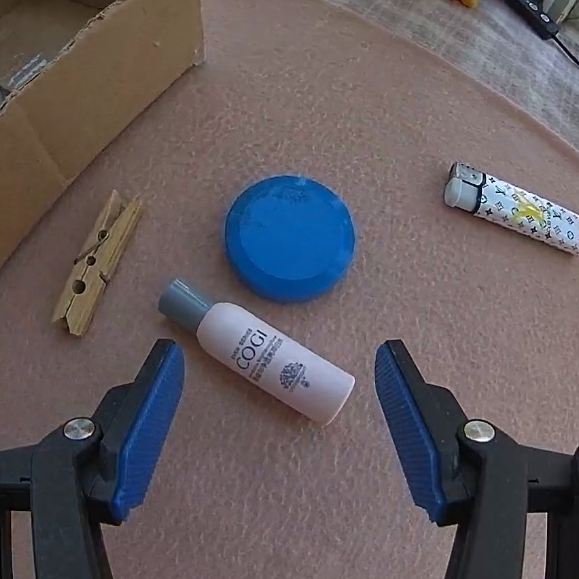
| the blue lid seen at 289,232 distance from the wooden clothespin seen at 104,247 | 7.0cm |
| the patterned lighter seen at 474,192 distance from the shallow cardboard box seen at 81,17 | 24.3cm |
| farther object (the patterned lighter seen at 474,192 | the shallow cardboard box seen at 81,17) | The shallow cardboard box |
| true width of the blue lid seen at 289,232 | 4.9cm |
